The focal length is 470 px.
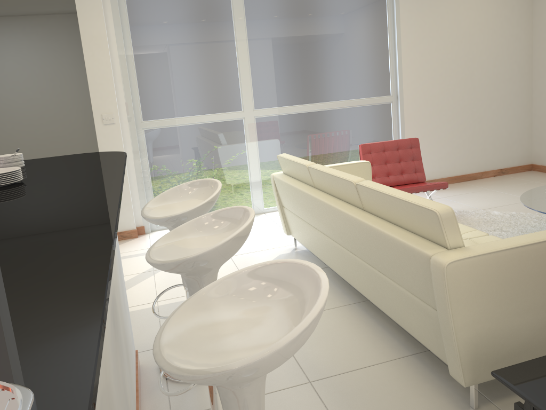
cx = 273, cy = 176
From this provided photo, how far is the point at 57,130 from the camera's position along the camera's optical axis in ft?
28.8

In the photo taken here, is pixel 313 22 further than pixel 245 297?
Yes

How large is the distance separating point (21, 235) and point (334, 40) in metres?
5.26

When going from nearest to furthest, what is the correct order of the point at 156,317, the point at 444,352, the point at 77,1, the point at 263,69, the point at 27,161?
the point at 444,352 → the point at 27,161 → the point at 156,317 → the point at 77,1 → the point at 263,69

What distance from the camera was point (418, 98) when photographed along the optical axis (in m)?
6.17

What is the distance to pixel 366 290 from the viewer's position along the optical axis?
289 cm

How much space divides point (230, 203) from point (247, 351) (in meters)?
4.66

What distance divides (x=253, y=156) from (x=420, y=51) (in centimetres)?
255

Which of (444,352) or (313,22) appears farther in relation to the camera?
(313,22)

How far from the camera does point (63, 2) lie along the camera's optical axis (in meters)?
7.69

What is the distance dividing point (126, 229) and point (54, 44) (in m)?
5.01

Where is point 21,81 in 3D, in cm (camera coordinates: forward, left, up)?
(849, 452, 172)

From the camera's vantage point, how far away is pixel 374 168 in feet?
17.0

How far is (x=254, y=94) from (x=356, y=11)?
1656 mm

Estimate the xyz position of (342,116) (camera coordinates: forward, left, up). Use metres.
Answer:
(5.97, -0.87, 0.76)

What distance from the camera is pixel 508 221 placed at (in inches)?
182

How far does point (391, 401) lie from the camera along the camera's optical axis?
2.21 m

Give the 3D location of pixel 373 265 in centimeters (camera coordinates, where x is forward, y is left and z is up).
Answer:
(264, -56, -49)

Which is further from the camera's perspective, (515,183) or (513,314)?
(515,183)

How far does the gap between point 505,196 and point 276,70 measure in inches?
122

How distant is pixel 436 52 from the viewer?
6141 millimetres

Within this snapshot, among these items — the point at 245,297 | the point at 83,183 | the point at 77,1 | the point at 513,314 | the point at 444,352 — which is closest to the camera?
the point at 245,297

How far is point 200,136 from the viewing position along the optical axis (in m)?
5.51
